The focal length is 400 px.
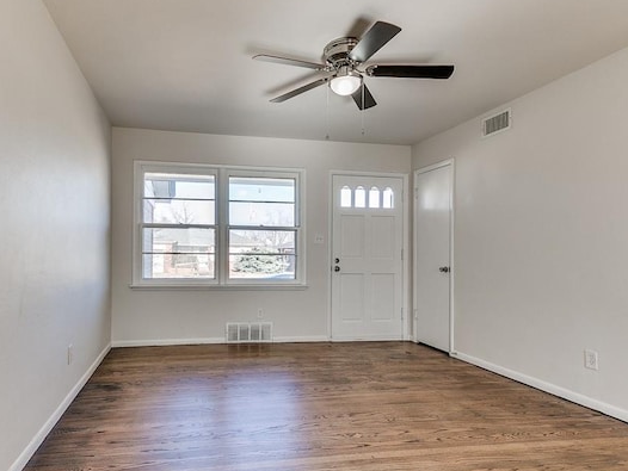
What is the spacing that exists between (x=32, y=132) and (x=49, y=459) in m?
1.75

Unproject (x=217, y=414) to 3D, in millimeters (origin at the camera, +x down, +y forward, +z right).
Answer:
(1232, 2760, -664)

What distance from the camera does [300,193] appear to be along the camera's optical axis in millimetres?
5070

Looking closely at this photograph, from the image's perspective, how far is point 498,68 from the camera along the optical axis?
3.07 meters

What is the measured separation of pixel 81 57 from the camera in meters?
2.79

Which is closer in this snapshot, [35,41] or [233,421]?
[35,41]

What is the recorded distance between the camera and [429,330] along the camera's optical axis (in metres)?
4.96

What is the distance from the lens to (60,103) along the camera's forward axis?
99.7 inches

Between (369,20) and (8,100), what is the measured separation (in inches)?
76.5

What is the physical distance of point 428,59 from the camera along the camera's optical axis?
2.88m

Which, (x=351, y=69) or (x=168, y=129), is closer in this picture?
(x=351, y=69)

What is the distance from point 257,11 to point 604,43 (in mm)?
2274

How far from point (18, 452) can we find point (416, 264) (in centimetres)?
434

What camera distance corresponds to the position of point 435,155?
4.90 metres

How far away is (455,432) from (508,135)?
2.65 m

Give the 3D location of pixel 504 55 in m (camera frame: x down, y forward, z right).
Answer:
(-1.26, 2.86, 1.32)

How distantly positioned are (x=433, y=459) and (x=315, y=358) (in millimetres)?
2130

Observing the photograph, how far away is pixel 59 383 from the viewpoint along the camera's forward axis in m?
2.57

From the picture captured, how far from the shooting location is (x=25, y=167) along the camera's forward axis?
1971 millimetres

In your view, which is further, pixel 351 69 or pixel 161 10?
pixel 351 69

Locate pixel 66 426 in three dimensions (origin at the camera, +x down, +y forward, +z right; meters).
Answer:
(1.21, 2.49, -1.57)

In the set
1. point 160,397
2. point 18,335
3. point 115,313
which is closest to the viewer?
point 18,335

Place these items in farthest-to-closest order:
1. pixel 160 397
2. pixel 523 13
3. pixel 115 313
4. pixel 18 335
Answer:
pixel 115 313, pixel 160 397, pixel 523 13, pixel 18 335
